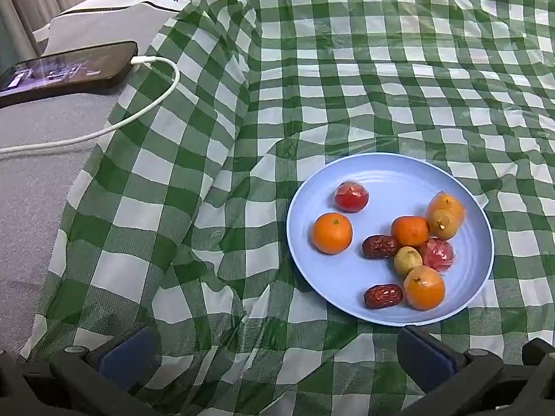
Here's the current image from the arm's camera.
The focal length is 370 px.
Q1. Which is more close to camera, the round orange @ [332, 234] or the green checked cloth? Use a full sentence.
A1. Comparing how far the round orange @ [332, 234] and the green checked cloth are from the camera, the nearer is the round orange.

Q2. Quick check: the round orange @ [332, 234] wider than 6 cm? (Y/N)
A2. N

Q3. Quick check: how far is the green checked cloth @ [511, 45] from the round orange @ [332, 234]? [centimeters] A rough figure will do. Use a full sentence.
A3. The 3D distance between the green checked cloth @ [511, 45] and the round orange @ [332, 234] comes to 55 cm.

